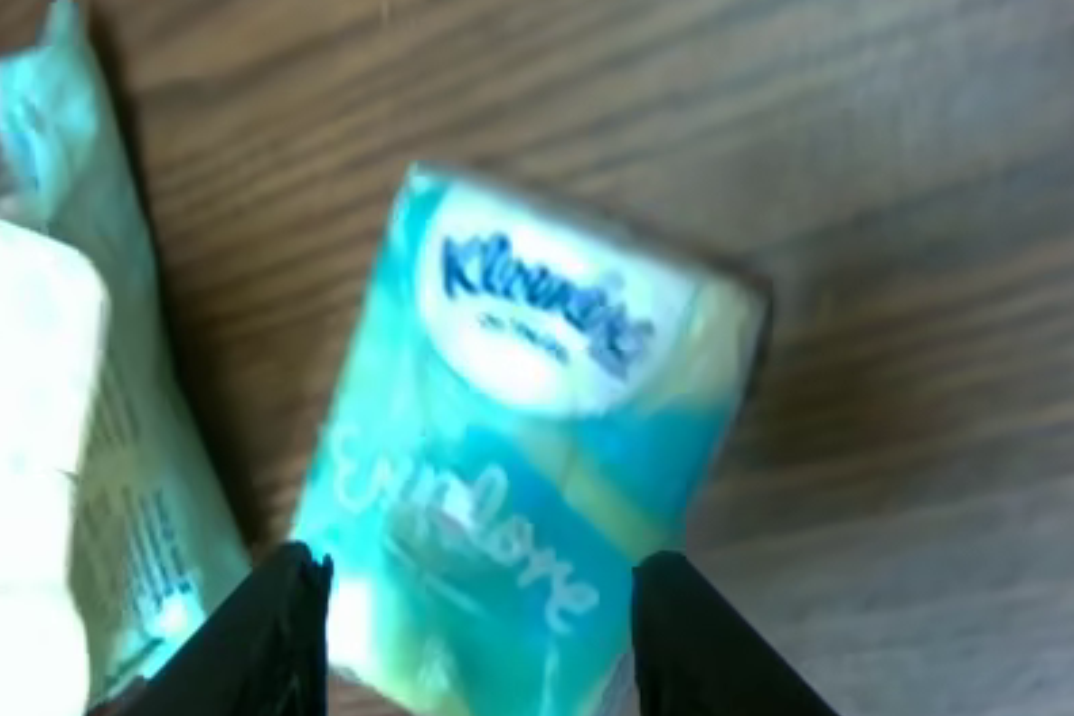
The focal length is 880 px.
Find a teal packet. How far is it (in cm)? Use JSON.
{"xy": [551, 351], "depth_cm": 11.3}
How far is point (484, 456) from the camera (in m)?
0.12
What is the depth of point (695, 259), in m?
0.13
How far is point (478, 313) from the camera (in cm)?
11.7
